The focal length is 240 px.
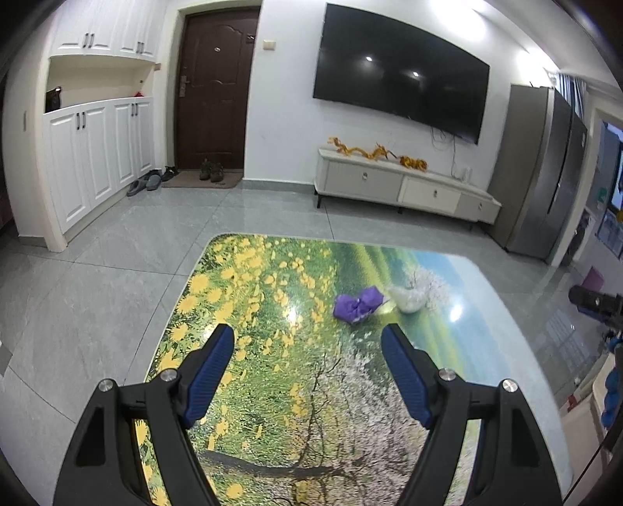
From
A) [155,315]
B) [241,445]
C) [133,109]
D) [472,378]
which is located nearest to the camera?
[241,445]

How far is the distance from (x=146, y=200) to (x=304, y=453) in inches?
83.14

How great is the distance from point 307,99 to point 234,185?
3.211 ft

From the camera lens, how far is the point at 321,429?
7.40 inches

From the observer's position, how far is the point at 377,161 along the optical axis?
1.67 meters

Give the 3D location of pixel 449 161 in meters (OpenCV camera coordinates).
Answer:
(1.323, -0.941, 1.808)

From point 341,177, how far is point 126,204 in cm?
178.4

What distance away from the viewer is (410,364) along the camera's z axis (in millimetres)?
80

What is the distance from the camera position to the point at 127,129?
1.43m

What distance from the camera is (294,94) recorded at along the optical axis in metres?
1.50

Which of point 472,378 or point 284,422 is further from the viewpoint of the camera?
point 472,378

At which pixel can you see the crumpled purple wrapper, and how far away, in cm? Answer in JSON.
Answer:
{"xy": [357, 303], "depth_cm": 30.1}

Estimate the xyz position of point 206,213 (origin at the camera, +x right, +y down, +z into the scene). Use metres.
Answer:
(-0.704, -0.341, 1.524)

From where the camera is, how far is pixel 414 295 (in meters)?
0.32

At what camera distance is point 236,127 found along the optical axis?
7.003 feet

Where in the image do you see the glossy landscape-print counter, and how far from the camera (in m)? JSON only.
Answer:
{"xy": [296, 389], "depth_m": 0.222}

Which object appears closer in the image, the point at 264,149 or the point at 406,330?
the point at 406,330

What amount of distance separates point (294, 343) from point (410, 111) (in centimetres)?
199.2

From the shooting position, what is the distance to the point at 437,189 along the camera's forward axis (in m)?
1.70
